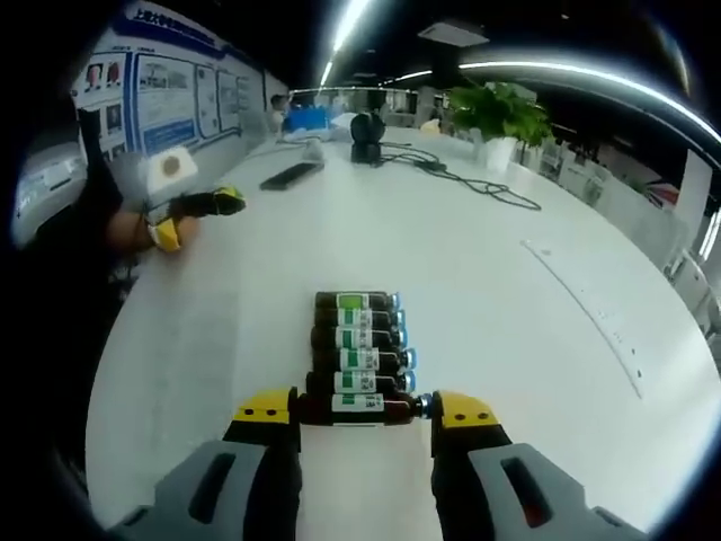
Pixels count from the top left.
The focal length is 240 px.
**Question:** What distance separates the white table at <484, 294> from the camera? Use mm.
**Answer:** Somewhere near 222 millimetres.

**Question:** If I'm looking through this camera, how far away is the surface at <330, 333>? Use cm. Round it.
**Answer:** Roughly 17 centimetres from the viewpoint.

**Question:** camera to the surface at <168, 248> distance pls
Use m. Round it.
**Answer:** I'd estimate 0.15 metres.

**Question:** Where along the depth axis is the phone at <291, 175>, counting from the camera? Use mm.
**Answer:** The camera is 463 millimetres from the phone at <291, 175>.

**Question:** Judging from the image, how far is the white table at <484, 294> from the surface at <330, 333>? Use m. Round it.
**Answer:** It's about 0.15 metres.

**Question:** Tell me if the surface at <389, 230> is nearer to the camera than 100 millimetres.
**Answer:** nope

